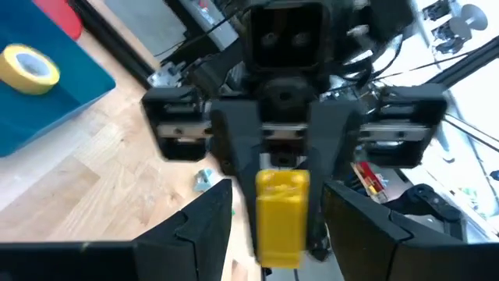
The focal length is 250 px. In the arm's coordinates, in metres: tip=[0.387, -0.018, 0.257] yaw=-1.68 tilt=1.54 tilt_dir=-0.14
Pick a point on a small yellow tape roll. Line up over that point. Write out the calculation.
Small yellow tape roll: pixel (30, 73)
Where the gripper would land: (252, 202)
Gap right in the picture ~ -0.202 m
Gap up in the picture ~ 0.234 m
Picture right, in the arm's axes = (cos(yaw), sin(yaw)) = (cos(-1.68), sin(-1.68)) = (-0.109, -0.994)
Picture up, in the arm's axes = (-sin(yaw), cos(yaw)) = (0.994, -0.109)
Move = gap right * picture right + gap up * picture up = -0.202 * (-0.109, -0.994) + 0.234 * (0.994, -0.109) = (0.255, 0.175) m
New position = tip + move = (0.387, -0.018) + (0.255, 0.175) = (0.642, 0.157) m
Distance to move = sqrt(0.255**2 + 0.175**2) = 0.309 m
Lined up already (within 0.02 m)? 0.309 >= 0.02, so no
